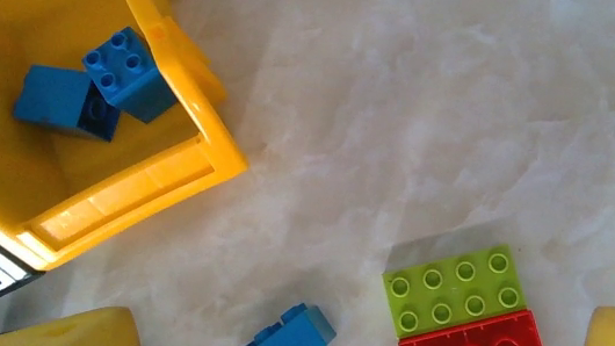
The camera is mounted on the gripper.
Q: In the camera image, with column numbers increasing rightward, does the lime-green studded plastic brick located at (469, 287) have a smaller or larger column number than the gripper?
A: larger
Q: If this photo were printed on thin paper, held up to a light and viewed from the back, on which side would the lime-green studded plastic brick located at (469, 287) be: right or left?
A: left
